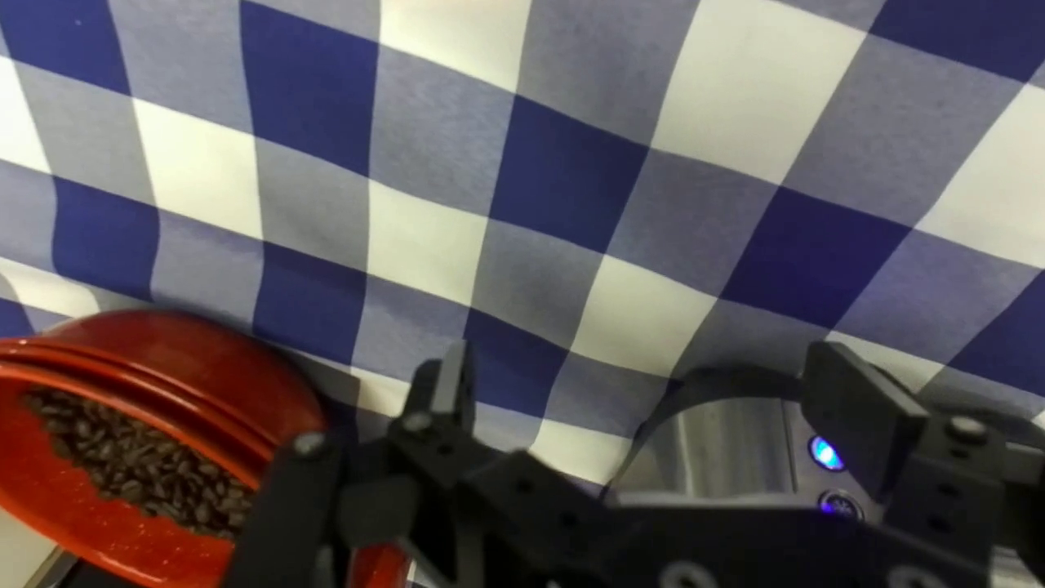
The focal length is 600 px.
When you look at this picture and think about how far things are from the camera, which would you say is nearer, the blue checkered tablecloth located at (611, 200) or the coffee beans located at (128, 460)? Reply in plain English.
That would be the blue checkered tablecloth.
